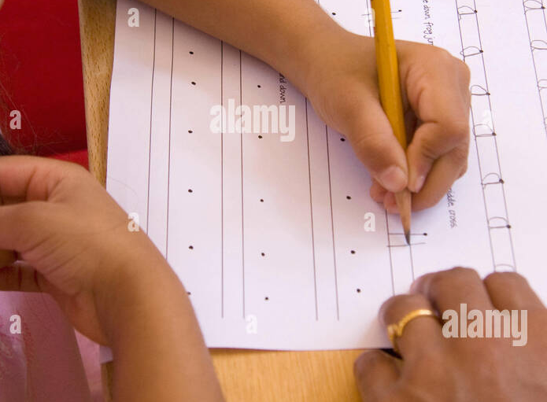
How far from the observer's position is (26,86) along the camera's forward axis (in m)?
1.07

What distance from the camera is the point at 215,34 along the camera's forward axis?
0.60 m

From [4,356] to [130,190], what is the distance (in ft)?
0.72

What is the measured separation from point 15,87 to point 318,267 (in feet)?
2.31

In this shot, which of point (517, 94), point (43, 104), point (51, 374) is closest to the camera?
point (517, 94)

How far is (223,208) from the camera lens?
20.5 inches

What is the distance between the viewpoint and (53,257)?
51cm

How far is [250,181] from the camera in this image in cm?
53

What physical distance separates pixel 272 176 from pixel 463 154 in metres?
0.13

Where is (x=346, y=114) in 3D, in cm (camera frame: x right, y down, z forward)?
(5, -6, 53)

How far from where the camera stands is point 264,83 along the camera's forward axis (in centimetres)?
58

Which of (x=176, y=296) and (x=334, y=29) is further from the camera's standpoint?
(x=334, y=29)

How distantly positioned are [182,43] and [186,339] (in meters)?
0.24

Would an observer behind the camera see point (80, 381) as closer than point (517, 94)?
No

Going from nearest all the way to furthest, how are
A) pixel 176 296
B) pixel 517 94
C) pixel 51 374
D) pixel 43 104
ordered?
pixel 176 296 → pixel 517 94 → pixel 51 374 → pixel 43 104

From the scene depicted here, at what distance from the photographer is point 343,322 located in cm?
49

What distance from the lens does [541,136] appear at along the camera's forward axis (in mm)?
543

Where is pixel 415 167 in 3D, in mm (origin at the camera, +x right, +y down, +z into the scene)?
(91, -21, 508)

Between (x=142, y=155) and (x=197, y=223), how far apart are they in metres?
0.07

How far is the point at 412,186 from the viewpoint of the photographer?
0.51m

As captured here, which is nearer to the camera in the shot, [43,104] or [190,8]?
[190,8]

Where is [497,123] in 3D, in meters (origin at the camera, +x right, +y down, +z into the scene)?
(0.16, -0.05, 0.55)

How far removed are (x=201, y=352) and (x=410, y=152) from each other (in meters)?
0.18
